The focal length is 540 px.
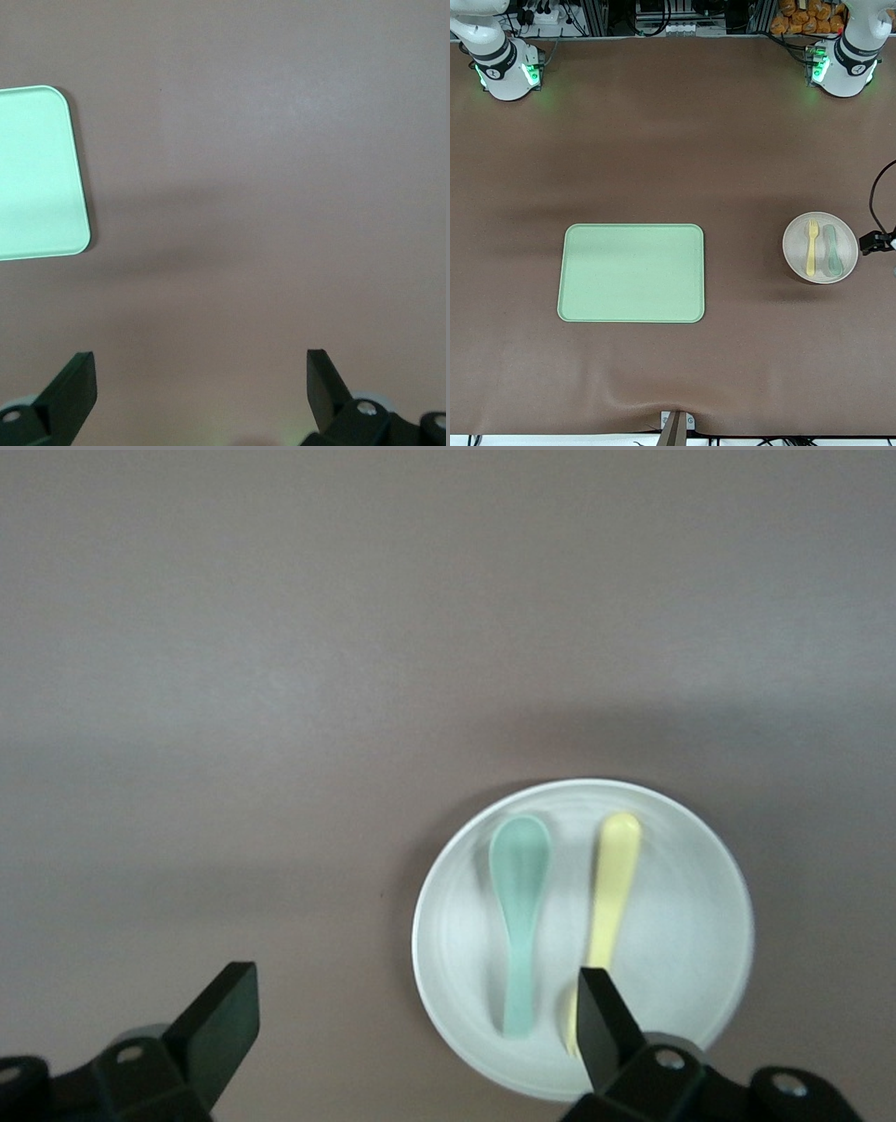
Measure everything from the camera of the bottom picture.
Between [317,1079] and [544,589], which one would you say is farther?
[317,1079]

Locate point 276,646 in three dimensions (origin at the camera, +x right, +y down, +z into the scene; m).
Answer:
(-0.102, -0.084, 0.312)

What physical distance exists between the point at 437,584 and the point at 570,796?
144mm

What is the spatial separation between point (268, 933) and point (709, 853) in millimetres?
274

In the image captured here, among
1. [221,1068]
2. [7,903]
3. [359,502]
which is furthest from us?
[7,903]

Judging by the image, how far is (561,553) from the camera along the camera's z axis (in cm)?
30.4

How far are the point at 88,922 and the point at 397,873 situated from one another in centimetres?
19.7

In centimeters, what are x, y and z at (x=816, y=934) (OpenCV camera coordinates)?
(22.7, 8.9, 33.5)

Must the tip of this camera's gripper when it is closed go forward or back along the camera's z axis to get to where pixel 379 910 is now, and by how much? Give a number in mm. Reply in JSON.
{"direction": "forward", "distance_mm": 171}

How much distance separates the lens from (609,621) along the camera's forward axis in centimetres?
30.9

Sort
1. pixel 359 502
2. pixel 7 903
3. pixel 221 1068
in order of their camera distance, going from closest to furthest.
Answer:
pixel 221 1068 < pixel 359 502 < pixel 7 903

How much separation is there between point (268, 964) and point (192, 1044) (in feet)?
0.789

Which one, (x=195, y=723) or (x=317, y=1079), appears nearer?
(x=195, y=723)

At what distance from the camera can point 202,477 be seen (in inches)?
11.78

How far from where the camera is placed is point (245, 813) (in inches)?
12.87

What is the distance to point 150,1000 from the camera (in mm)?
344

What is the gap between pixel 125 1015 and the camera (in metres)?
0.346

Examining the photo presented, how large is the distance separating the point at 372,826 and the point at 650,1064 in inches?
9.51

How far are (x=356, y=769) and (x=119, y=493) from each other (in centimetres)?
20.2

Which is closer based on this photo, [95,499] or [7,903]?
[95,499]

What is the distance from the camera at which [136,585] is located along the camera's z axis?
1.010ft

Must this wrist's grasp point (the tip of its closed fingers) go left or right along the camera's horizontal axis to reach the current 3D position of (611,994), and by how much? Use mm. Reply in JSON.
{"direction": "right", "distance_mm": 49}

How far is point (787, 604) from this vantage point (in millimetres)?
307

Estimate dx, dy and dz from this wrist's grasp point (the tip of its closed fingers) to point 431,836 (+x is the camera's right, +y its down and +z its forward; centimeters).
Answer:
(-0.3, -3.6, 16.4)

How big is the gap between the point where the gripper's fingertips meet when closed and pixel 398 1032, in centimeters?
20.5

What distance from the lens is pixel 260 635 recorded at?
0.312 metres

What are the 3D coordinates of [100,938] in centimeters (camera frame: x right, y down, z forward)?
(-22.1, 9.3, 33.9)
